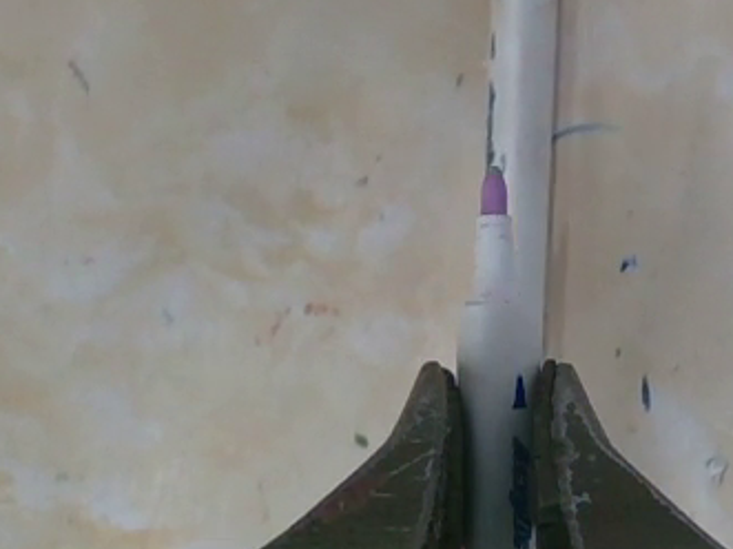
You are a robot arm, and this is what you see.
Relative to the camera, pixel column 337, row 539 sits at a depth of 3.3 inches.
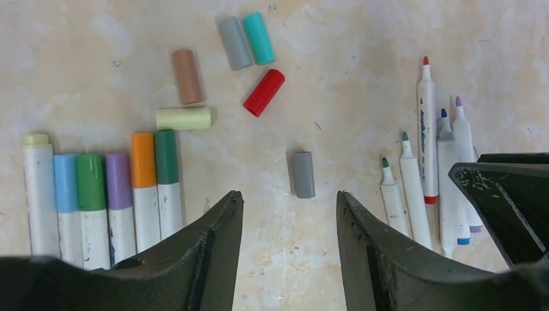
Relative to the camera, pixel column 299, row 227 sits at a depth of 9.1 inches.
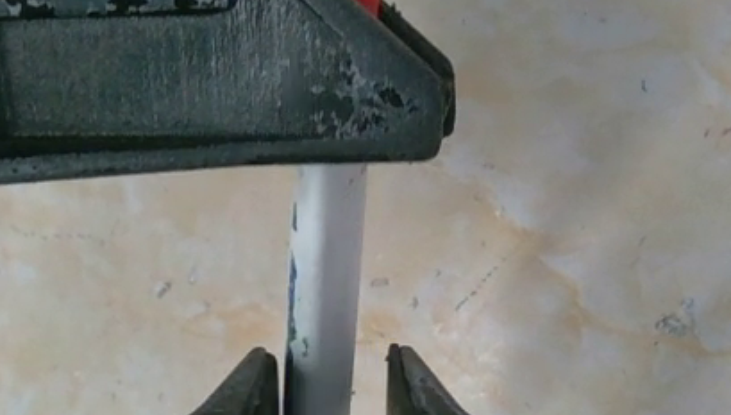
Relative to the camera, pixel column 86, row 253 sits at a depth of 11.5 inches.
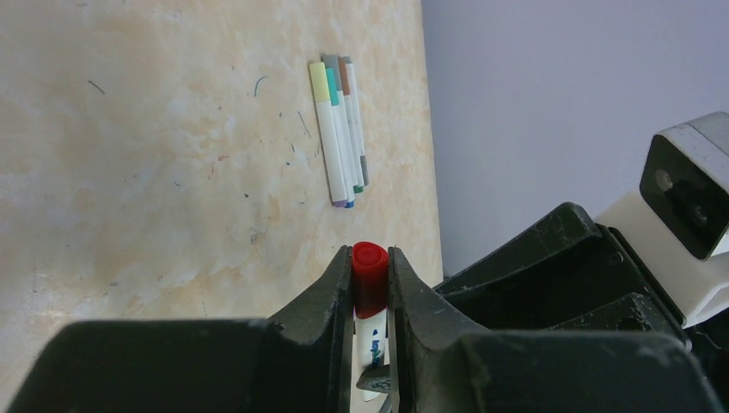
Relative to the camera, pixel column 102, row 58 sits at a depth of 6.2 inches.
